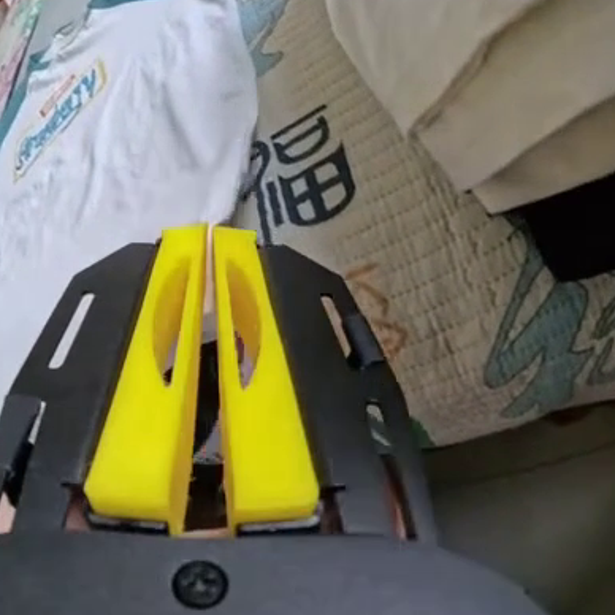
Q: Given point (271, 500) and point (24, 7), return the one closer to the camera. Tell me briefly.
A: Point (271, 500) is the nearer one.
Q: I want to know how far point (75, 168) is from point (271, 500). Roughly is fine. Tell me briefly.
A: I'd say 0.61 m.
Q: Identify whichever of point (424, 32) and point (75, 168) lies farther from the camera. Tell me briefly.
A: Point (75, 168) is more distant.
